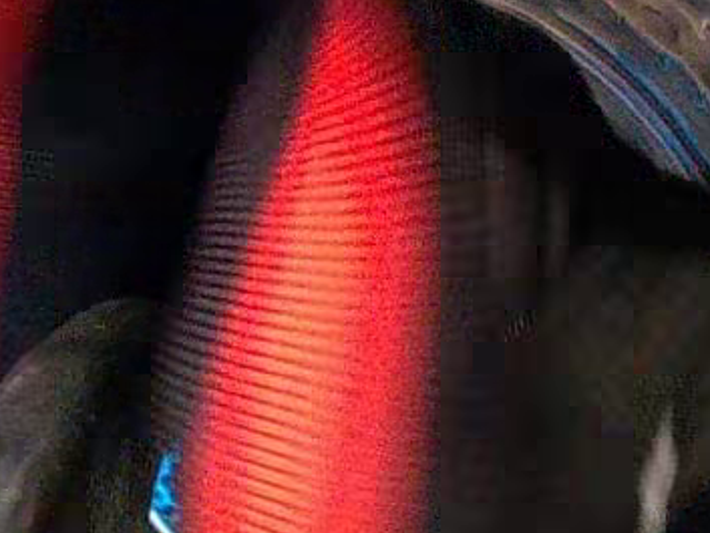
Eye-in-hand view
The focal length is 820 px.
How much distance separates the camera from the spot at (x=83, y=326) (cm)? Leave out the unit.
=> 7.4
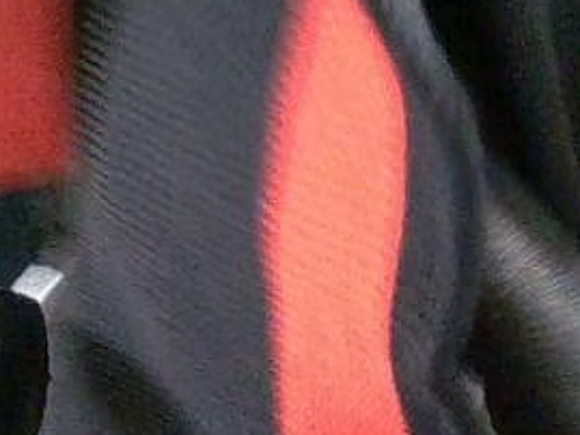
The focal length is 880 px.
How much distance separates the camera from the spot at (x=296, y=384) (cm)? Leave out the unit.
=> 8.2
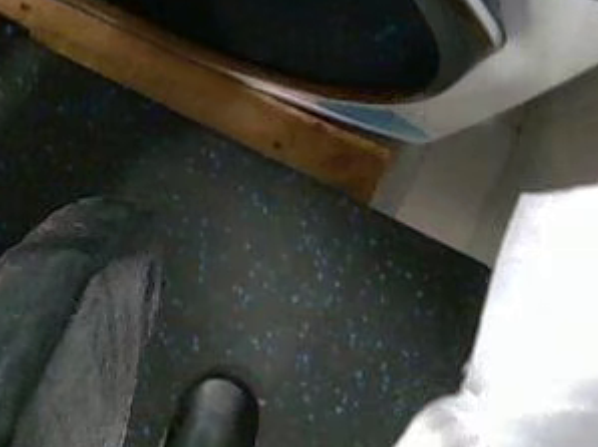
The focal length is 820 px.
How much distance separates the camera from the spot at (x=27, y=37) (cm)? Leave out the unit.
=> 66.6
